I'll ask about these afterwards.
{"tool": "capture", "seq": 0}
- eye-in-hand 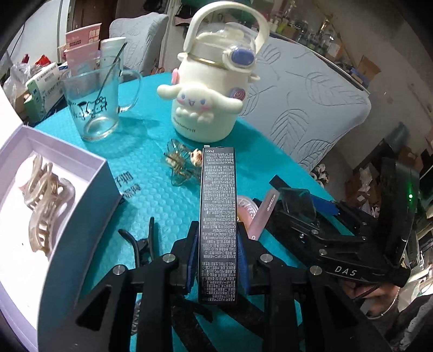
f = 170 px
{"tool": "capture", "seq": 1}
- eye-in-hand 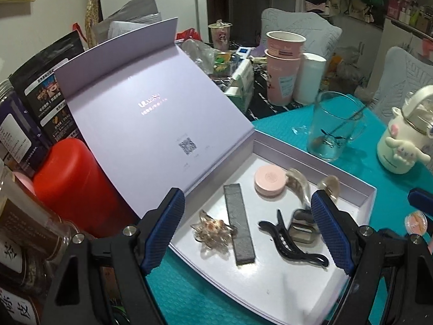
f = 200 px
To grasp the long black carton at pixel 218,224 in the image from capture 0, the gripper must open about 1.0 inches.
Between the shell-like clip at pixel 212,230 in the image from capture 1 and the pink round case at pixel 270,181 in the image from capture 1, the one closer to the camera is the shell-like clip.
